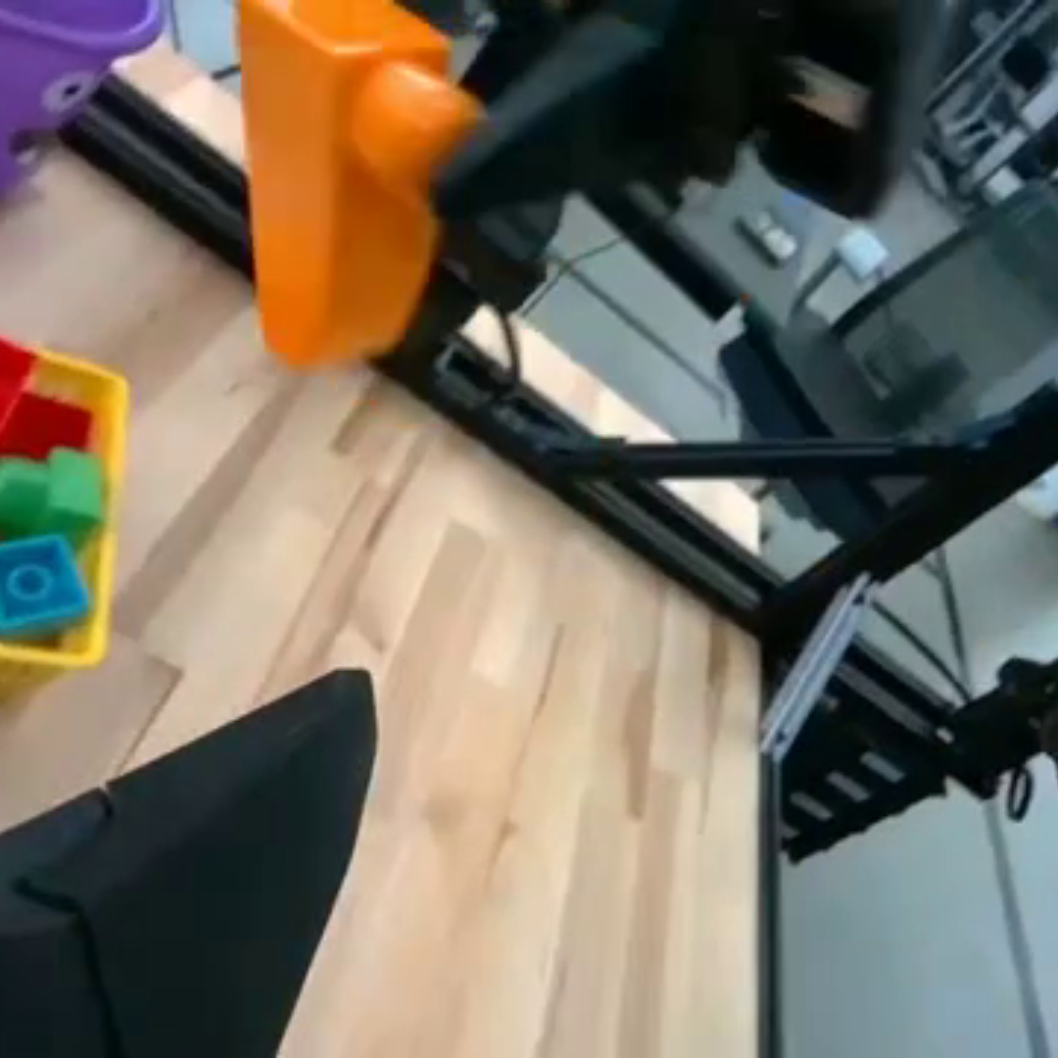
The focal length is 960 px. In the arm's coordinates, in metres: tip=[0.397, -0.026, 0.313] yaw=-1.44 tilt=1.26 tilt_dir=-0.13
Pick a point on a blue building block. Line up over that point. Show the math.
Blue building block: at (24, 577)
Spot straight below the gripper: below the image
Error right in the image ≈ -0.080 m
Error up in the image ≈ 0.174 m
Image right, in the arm's axes = (cos(yaw), sin(yaw)) = (cos(-1.44), sin(-1.44)) = (0.130, -0.991)
Image up, in the arm's axes = (-sin(yaw), cos(yaw)) = (0.991, 0.130)
Move = error right × image right + error up × image up = -0.080 × (0.130, -0.991) + 0.174 × (0.991, 0.130) = (0.162, 0.102) m
Target = tip + move = (0.397, -0.026) + (0.162, 0.102) = (0.559, 0.076) m
Length of the move = √(0.162² + 0.102²) = 0.191 m
Lined up to begin with (within 0.02 m)? 0.191 ≥ 0.02, so no
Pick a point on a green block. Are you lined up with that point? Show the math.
Green block: at (39, 498)
Spot straight below the gripper: below the image
Error right in the image ≈ -0.090 m
Error up in the image ≈ 0.204 m
Image right, in the arm's axes = (cos(yaw), sin(yaw)) = (cos(-1.44), sin(-1.44)) = (0.130, -0.991)
Image up, in the arm's axes = (-sin(yaw), cos(yaw)) = (0.991, 0.130)
Move = error right × image right + error up × image up = -0.090 × (0.130, -0.991) + 0.204 × (0.991, 0.130) = (0.190, 0.116) m
Target = tip + move = (0.397, -0.026) + (0.190, 0.116) = (0.587, 0.090) m
Length of the move = √(0.190² + 0.116²) = 0.223 m
Lined up (within 0.02 m)? 0.223 ≥ 0.02, so no
